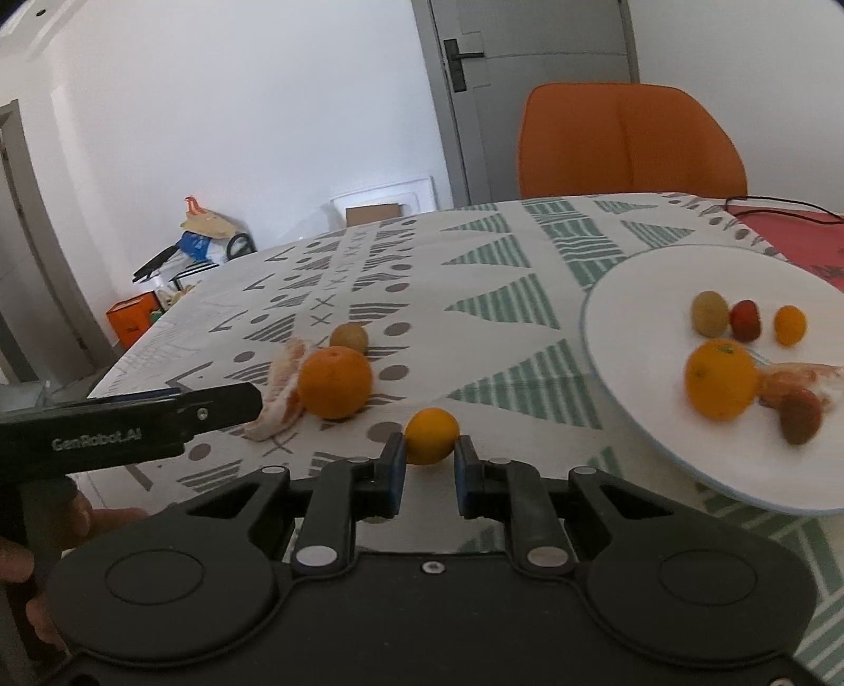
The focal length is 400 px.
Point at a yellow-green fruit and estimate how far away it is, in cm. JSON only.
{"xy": [710, 311], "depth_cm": 19.1}
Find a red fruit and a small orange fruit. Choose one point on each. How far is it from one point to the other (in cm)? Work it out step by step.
Red fruit: pixel (745, 322), depth ~ 17.9 cm
Small orange fruit: pixel (335, 379), depth ~ 20.5 cm
Offset across the image ~ 23.9 cm
Depth offset = 20.5 - 17.9 = 2.6 cm
Distance = sqrt(offset across the image**2 + depth offset**2) = sqrt(23.9**2 + 2.6**2) = 24.0 cm
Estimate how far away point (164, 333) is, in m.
0.38
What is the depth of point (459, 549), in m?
0.14
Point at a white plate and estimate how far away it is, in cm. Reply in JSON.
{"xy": [640, 336], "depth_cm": 19.3}
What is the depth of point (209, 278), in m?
0.51
